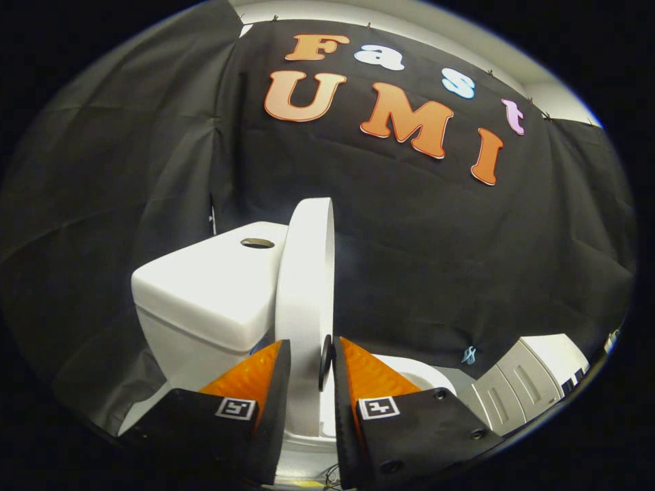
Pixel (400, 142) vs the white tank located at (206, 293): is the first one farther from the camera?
Yes
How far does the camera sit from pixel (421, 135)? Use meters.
It's 0.849m away.
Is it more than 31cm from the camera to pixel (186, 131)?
Yes
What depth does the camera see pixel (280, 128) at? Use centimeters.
Around 87.8cm.
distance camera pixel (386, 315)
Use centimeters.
It's roughly 112.9cm from the lens.
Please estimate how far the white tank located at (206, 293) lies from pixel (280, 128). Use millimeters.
Roughly 979mm in a straight line.
